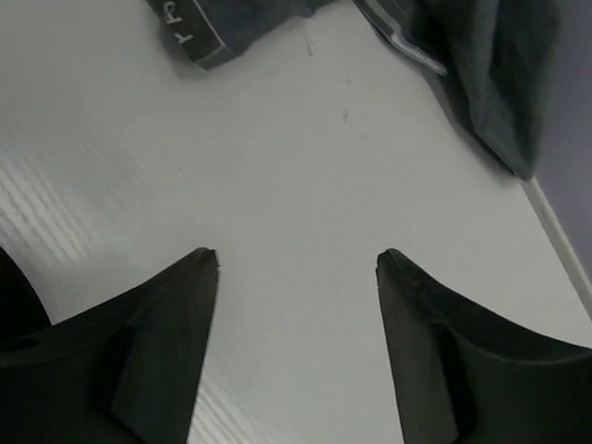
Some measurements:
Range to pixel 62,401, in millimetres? Around 63 millimetres.
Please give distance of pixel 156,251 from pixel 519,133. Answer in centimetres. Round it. Around 29 centimetres.
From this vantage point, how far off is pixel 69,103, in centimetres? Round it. Around 24 centimetres.
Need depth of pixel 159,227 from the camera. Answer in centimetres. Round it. Around 26 centimetres.
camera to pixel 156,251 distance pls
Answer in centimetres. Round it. Around 25 centimetres.
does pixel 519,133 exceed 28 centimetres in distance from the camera Yep.
